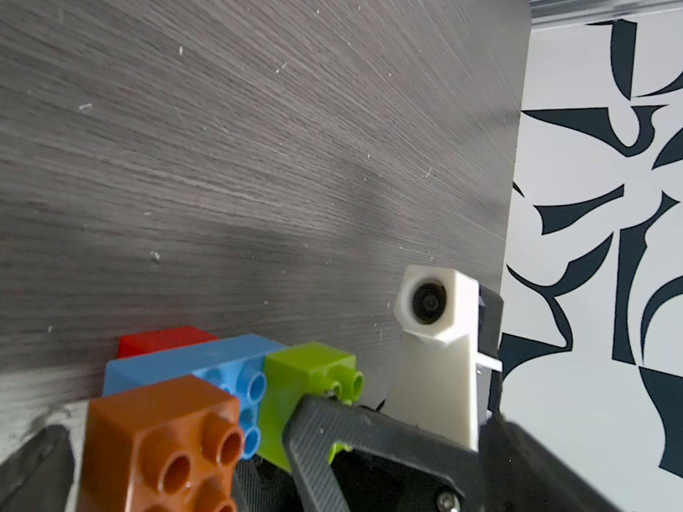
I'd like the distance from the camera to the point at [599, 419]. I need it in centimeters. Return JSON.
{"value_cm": 64.5}

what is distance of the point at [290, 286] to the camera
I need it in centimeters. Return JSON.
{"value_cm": 22.2}

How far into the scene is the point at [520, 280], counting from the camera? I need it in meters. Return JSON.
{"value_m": 0.704}

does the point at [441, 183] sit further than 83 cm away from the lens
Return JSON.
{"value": false}

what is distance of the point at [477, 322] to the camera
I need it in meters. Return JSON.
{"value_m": 0.218}

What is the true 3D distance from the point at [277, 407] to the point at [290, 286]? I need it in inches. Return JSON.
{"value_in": 3.3}

